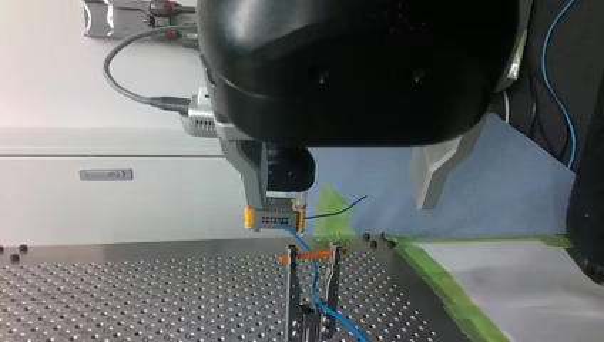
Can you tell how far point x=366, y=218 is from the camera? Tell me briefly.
Approximately 33.4 inches.
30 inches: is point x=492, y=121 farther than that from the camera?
Yes
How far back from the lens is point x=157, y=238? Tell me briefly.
About 43.6 inches.
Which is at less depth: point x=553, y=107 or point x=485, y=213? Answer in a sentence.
Point x=485, y=213 sits closer.
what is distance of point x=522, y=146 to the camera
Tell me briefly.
42.2 inches.
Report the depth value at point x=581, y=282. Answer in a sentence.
That's 25.1 inches.
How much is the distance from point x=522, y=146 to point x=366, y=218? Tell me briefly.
roughly 19.6 inches
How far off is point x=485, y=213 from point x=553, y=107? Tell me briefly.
Just about 15.3 inches.
